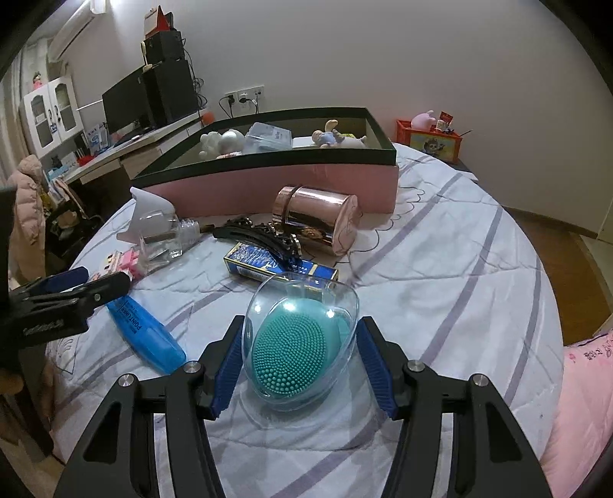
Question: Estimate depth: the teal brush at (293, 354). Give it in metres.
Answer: about 0.093 metres

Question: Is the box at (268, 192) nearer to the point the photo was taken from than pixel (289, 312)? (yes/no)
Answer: no

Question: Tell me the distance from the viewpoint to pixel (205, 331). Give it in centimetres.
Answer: about 13.1 centimetres

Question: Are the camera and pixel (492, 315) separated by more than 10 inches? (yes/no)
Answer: no

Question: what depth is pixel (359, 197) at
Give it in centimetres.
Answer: about 18.8 centimetres

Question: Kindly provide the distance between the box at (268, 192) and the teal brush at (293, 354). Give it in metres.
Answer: about 0.146 metres

